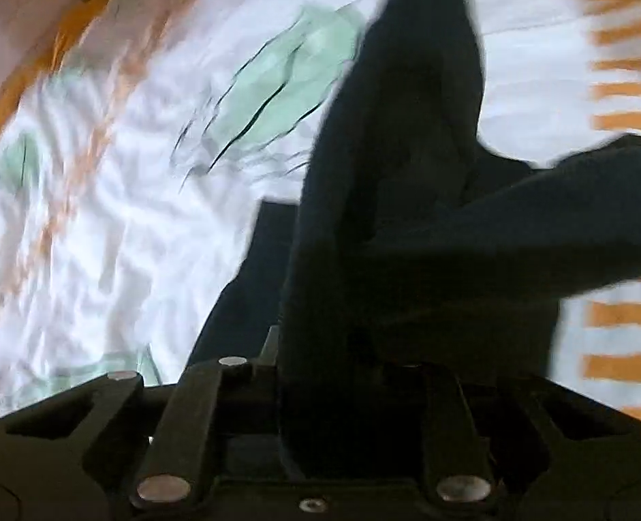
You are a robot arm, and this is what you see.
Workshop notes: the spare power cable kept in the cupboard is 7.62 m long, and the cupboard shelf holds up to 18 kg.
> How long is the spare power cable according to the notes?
The spare power cable is 7.62 m long.
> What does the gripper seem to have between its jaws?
a piece of dark fabric
> how far is it the surface at (127, 293) to the sheet near (105, 219)
Tell me briefly.
Approximately 16.6cm.
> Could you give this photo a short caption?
Gripper lifting dark cloth over patterned bedding
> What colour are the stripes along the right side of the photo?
orange
